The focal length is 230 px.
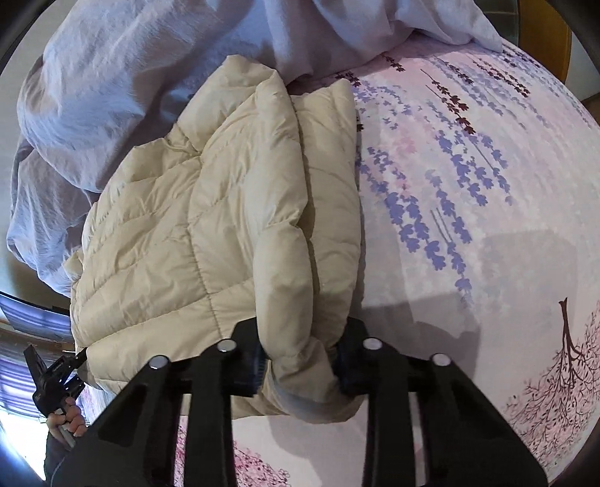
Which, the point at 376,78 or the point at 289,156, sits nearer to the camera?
the point at 289,156

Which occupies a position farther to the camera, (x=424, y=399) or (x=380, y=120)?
(x=380, y=120)

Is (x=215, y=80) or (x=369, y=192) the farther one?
(x=215, y=80)

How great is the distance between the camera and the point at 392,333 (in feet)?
0.320

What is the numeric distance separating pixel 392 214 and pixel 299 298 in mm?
70

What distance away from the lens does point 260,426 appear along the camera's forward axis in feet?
0.359

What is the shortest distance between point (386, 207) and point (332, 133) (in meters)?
0.050

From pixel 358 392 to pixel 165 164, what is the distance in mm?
249

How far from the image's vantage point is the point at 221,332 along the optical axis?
0.122 m

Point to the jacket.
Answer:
(210, 225)

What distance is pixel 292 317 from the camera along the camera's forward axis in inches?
2.92

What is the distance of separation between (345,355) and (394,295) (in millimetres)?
44

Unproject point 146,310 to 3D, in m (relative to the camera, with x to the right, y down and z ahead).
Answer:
(-0.116, 0.050, 0.141)

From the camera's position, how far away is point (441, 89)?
0.383 ft

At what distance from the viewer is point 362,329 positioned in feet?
0.285

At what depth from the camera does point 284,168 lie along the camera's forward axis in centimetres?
9.8

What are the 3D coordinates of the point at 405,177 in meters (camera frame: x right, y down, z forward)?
(0.059, -0.038, 0.115)

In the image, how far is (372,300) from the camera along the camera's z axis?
106 millimetres
